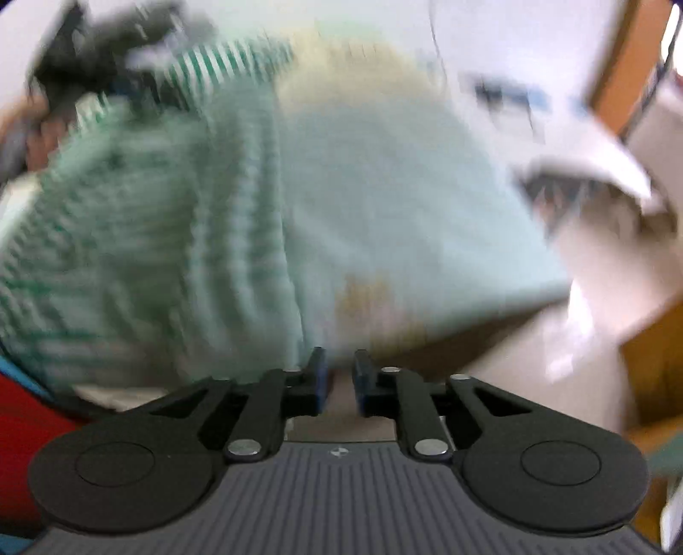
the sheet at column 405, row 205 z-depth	25.8 centimeters
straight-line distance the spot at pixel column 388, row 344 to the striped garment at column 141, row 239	21.5 centimeters
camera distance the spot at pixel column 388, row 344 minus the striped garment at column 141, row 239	-3.6 centimeters
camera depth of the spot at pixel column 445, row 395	8.0 centimeters
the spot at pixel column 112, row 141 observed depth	31.9 centimeters
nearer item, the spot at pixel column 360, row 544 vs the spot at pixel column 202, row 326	the spot at pixel column 360, row 544
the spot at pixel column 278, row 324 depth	18.8 centimeters
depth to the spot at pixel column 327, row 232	24.0 centimeters
